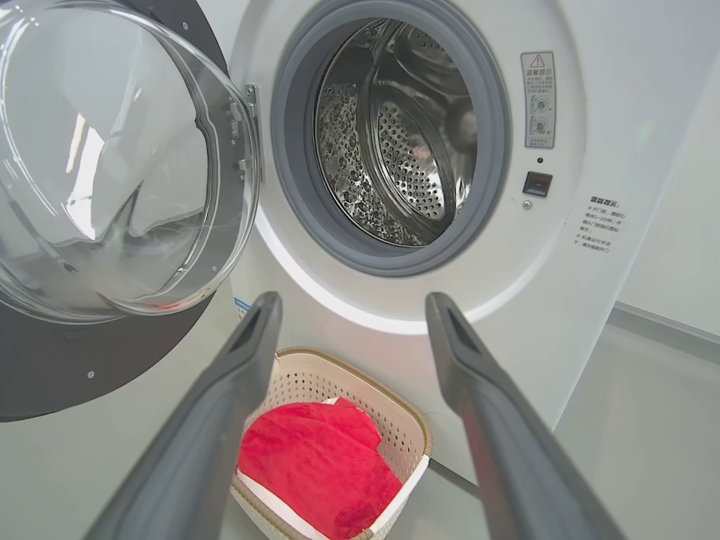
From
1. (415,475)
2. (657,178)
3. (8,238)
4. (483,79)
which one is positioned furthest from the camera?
(415,475)

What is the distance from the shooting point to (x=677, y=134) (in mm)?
259

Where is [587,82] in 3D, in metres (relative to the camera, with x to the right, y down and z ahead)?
(0.167, -0.138, 0.275)

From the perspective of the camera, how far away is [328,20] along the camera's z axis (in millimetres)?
387

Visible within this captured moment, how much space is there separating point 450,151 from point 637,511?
2.105 feet

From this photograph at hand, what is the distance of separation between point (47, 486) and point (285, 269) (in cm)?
45.9

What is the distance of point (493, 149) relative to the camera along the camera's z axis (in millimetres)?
343

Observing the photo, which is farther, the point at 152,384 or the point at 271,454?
the point at 152,384

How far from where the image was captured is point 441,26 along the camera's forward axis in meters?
0.320

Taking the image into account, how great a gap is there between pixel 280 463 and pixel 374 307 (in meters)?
0.233

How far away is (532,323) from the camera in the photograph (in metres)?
0.375

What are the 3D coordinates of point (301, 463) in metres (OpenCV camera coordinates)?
(-0.073, 0.240, 0.452)

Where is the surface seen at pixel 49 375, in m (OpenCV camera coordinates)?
(-0.255, 0.087, 0.282)

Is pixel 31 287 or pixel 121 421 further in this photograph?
pixel 121 421

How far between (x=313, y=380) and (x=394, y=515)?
25.2cm

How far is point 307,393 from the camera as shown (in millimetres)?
606

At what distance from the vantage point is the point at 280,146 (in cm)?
49.4

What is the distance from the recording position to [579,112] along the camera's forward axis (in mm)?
294

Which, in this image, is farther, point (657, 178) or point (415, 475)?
point (415, 475)

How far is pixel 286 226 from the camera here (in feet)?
1.828

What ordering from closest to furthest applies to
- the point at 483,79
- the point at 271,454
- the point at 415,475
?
the point at 483,79, the point at 415,475, the point at 271,454

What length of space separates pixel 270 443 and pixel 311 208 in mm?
327

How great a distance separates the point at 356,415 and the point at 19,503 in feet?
1.574
